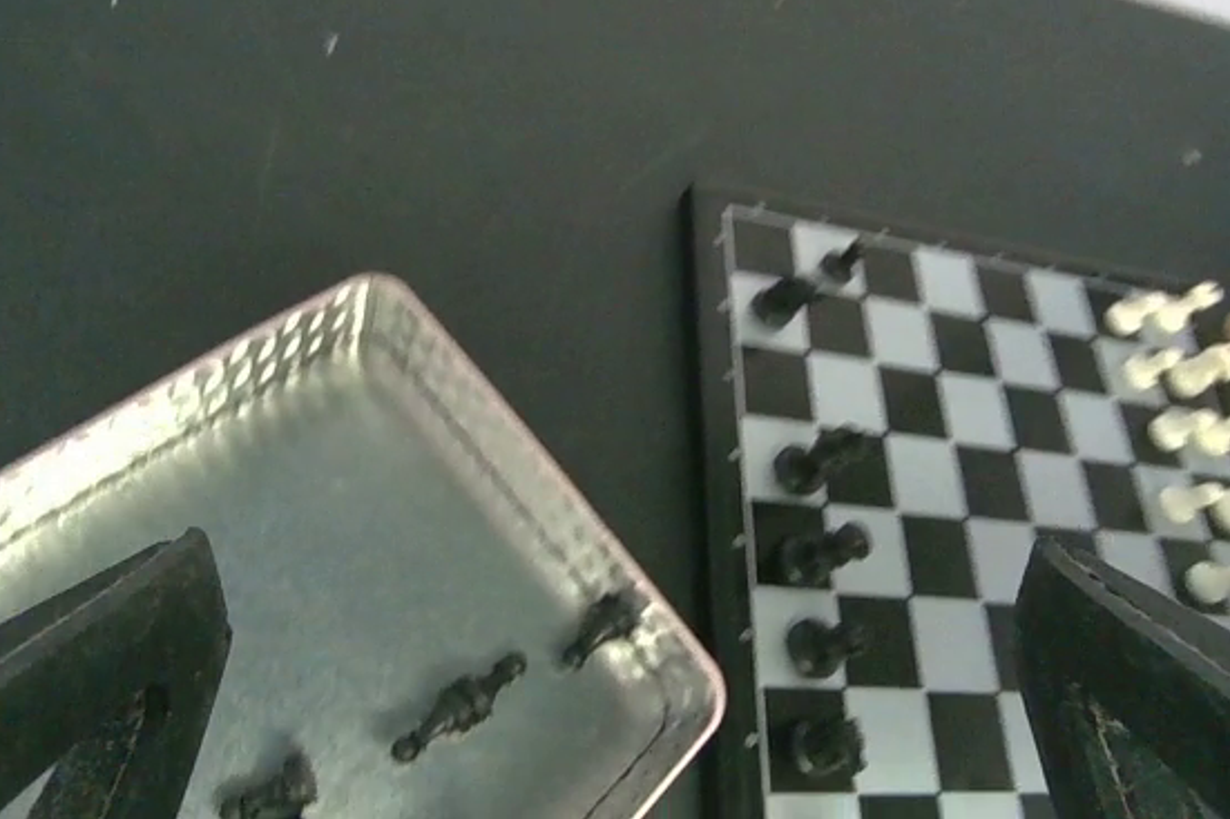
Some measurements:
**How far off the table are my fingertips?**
20.2cm

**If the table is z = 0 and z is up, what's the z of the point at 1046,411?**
1.6cm

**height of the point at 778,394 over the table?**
1.5cm

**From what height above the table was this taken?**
29.6cm

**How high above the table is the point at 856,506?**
1.5cm

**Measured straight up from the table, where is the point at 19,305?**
0.0cm

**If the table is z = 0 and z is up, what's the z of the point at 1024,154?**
0.0cm

